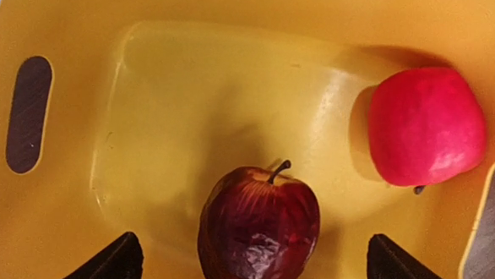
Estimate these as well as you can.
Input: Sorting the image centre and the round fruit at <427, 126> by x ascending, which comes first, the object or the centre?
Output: The centre.
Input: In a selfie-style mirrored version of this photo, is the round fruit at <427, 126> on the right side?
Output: No.
